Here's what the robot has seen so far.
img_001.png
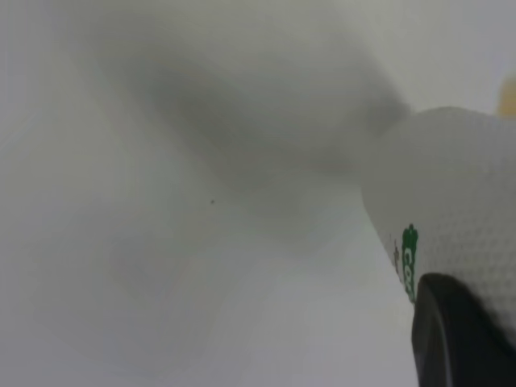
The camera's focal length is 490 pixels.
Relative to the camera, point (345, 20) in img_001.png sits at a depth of 25.4 centimeters.
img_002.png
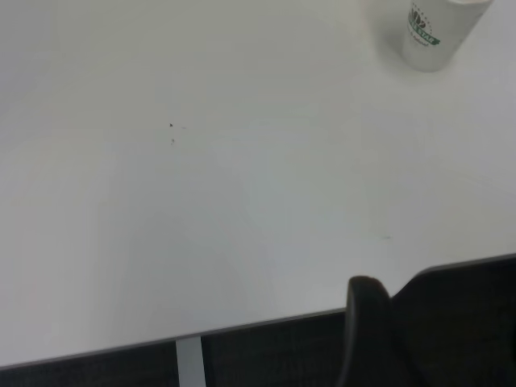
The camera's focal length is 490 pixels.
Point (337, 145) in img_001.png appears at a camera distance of 26.8 centimeters.
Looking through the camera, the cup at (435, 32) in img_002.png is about 53.6 centimeters away.
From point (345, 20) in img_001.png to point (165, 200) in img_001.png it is 13.3 centimeters.
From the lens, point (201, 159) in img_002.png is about 54.9 centimeters away.
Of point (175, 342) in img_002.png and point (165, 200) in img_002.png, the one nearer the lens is point (165, 200) in img_002.png.
